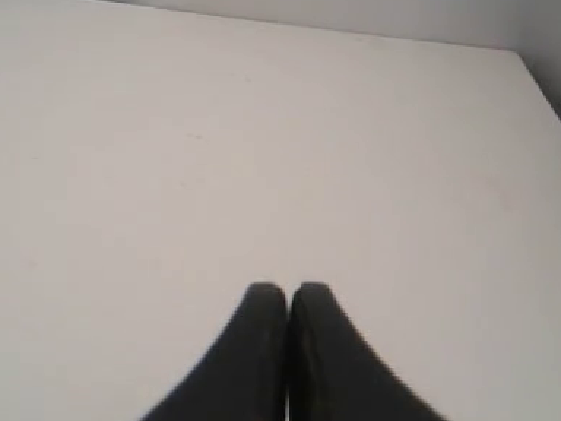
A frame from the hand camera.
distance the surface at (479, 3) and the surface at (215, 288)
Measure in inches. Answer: About 18.6 in apart.
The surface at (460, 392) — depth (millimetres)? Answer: Its depth is about 355 mm.
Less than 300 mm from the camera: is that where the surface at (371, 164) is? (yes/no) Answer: no
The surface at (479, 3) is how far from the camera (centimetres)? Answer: Roughly 71.8 cm from the viewpoint.
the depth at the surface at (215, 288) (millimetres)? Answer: The depth is 395 mm.
